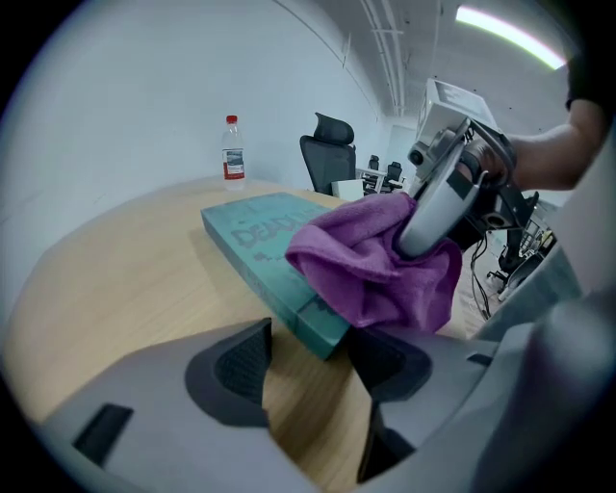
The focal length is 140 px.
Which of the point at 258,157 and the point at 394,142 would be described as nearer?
the point at 258,157

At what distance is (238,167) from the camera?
0.379 metres

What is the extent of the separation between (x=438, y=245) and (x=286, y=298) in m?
0.114

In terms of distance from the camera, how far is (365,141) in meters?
2.417

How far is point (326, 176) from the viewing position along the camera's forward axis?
2.643ft

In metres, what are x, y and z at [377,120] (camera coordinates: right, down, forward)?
(1.653, -3.041, 2.608)

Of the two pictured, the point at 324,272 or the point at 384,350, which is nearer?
the point at 384,350

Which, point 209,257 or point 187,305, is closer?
point 187,305

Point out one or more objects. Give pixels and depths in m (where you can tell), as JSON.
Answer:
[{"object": "book", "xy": [269, 245], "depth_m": 0.143}, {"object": "cloth", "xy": [376, 273]}]

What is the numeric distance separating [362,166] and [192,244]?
3524mm

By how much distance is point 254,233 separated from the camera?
0.157 metres

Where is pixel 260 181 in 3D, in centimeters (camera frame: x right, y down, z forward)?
(-19.9, -27.6, 55.5)

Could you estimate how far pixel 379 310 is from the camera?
84mm

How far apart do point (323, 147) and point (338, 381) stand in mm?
983

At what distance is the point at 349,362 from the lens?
9.0cm

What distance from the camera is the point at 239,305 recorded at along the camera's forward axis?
4.66 inches

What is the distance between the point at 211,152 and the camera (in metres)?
0.617
